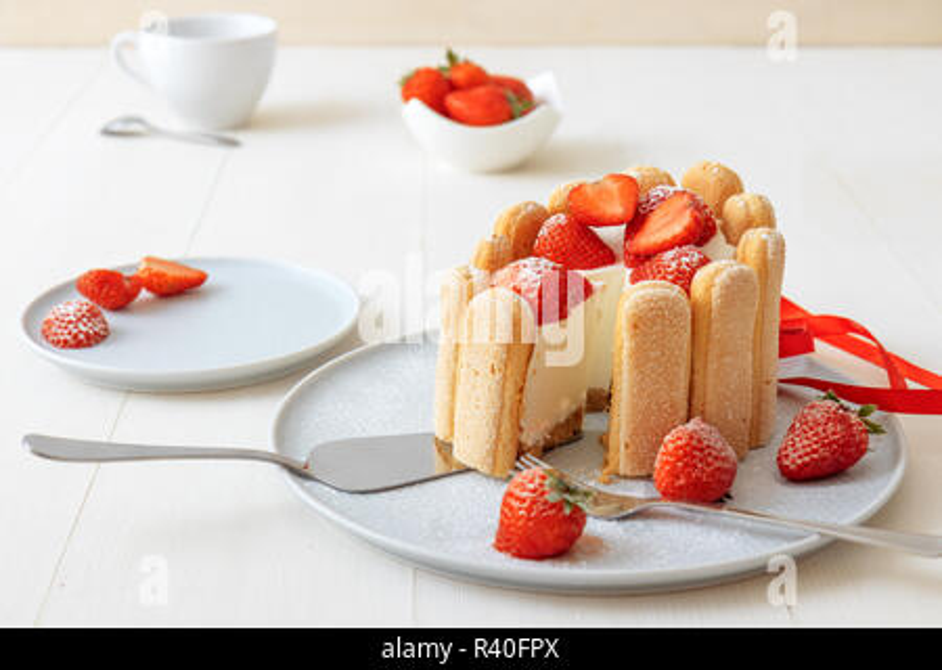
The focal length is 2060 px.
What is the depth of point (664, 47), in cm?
181.2
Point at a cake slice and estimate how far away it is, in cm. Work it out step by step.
Location: (522, 365)
Opposite edges: (490, 474), (551, 262)
Apparent size = √((551 - 490)² + (474 - 262)²) = 221 px
Physical size ≈ 9.6 cm
Distance from the camera = focal length × physical size / apparent size = 2060 × 9.6 / 221 = 89.5 cm
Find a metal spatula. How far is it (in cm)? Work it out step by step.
Location: (321, 459)
Opposite edges: (24, 442), (459, 467)
Apparent size = √((459 - 24)² + (467 - 442)²) = 436 px
Physical size ≈ 19.0 cm
Distance from the camera = focal length × physical size / apparent size = 2060 × 19.0 / 436 = 89.8 cm
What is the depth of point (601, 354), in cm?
95.8
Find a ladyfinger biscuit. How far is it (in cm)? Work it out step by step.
Location: (767, 325)
Opposite edges: (765, 229), (765, 442)
Apparent size = 442 - 229 = 213 px
Physical size ≈ 9.6 cm
Distance from the camera = focal length × physical size / apparent size = 2060 × 9.6 / 213 = 92.8 cm
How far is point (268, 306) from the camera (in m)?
1.095
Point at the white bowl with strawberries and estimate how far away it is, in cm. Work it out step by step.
Location: (480, 114)
Opposite edges: (402, 105), (557, 124)
Apparent size = √((557 - 402)² + (124 - 105)²) = 156 px
Physical size ≈ 10.5 cm
Distance from the camera = focal length × physical size / apparent size = 2060 × 10.5 / 156 = 138.7 cm
